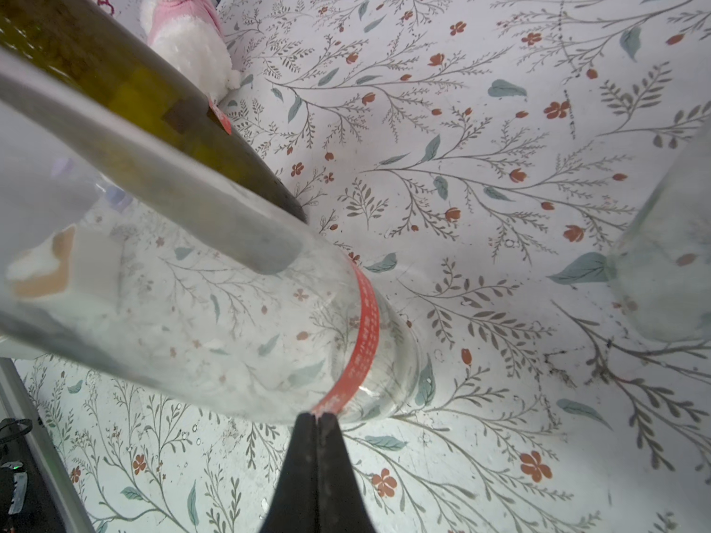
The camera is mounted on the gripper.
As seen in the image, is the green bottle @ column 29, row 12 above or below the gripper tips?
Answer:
The green bottle @ column 29, row 12 appears above the gripper tips in the image.
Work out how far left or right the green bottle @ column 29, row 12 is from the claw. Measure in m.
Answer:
Roughly 0.132 m left.
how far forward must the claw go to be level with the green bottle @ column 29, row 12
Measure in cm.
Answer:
Still 11.0 cm.
